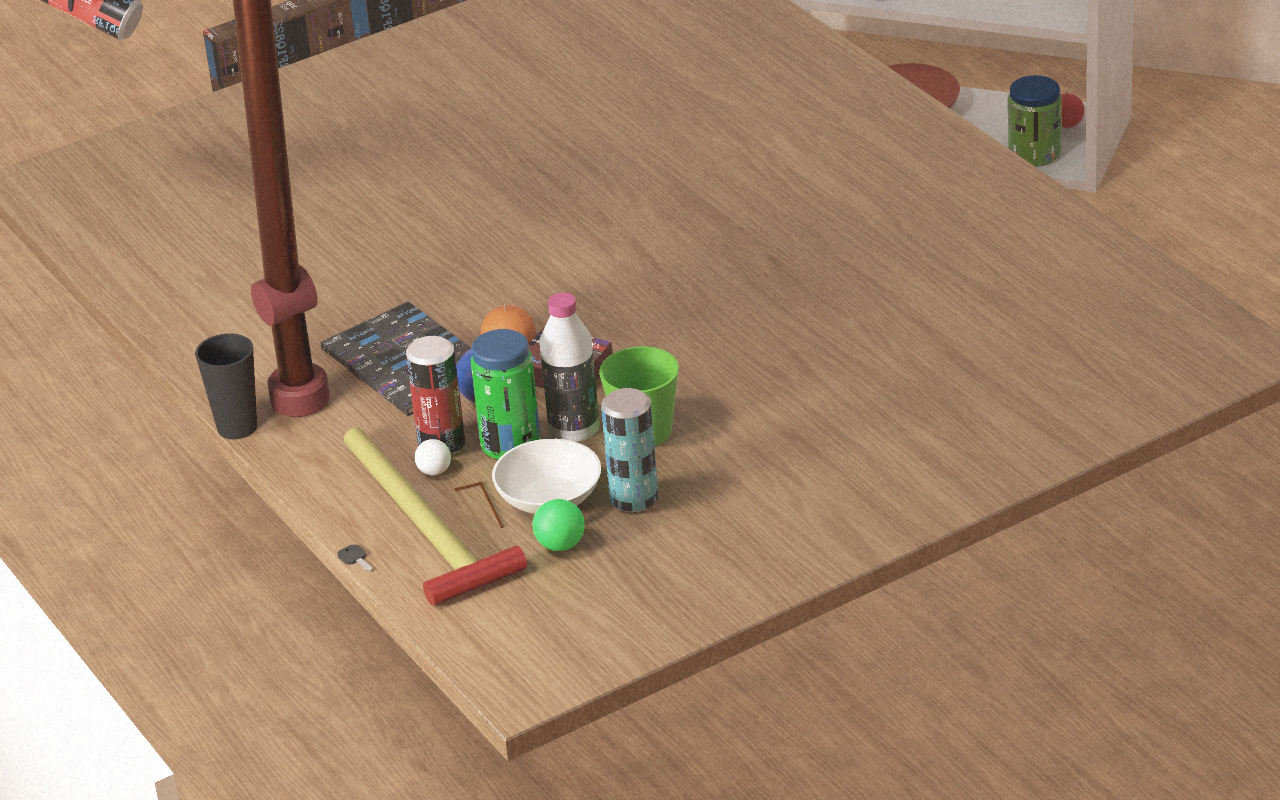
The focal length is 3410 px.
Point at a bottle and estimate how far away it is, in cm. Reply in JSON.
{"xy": [568, 372], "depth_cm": 374.4}
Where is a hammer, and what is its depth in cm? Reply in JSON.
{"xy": [435, 529], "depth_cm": 364.8}
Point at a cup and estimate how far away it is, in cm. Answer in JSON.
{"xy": [646, 378], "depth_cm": 380.6}
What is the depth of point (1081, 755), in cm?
450.8
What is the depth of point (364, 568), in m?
3.638
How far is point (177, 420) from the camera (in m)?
5.263
